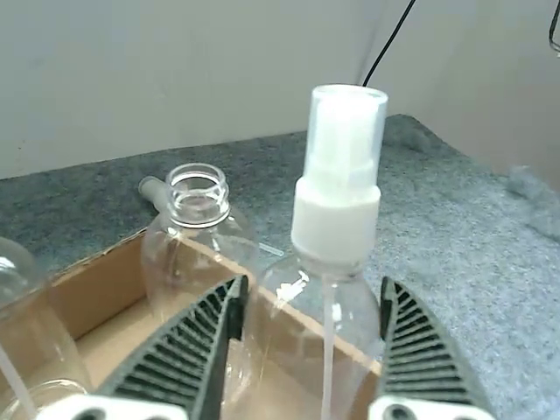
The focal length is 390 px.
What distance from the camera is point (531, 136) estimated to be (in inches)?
25.32

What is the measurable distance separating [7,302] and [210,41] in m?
0.268

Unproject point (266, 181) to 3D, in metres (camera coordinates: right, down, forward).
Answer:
(-0.020, -0.025, 0.334)

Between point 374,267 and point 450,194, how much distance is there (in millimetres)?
124

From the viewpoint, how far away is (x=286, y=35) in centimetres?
35.3

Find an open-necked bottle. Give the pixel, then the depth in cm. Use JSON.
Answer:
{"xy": [197, 227], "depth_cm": 13.3}

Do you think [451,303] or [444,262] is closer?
[451,303]

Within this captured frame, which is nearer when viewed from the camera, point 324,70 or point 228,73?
point 228,73

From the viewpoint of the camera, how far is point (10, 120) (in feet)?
0.948

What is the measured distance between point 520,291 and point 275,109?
0.261 m

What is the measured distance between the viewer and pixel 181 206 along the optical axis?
127 millimetres

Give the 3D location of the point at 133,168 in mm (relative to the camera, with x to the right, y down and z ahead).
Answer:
(-131, -35, 331)

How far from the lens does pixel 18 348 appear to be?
12.5cm

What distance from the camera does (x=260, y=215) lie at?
29.5cm

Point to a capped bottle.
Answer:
(302,351)

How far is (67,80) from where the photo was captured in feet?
0.960

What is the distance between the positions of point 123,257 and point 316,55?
271 millimetres

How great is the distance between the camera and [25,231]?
0.261 meters

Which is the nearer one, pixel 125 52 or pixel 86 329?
pixel 86 329
